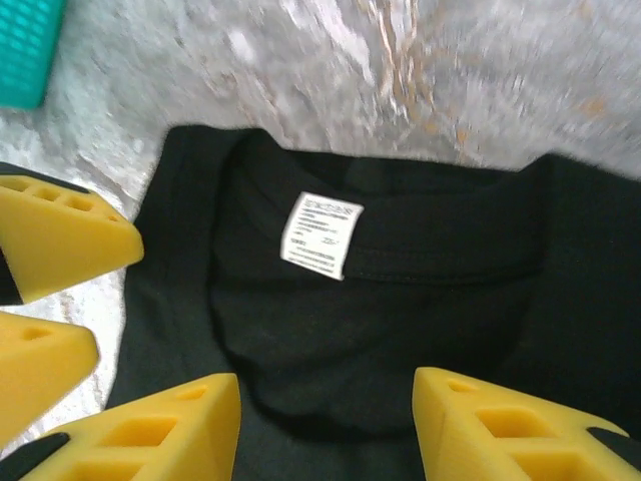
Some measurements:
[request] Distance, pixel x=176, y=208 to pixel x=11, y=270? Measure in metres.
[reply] 0.072 m
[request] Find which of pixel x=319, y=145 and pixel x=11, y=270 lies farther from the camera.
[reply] pixel x=319, y=145
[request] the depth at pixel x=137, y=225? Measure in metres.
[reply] 0.191 m
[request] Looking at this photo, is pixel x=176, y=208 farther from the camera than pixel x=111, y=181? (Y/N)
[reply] N
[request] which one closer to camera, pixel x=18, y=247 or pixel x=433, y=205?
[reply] pixel x=433, y=205
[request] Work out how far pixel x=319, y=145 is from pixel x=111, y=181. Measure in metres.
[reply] 0.195 m
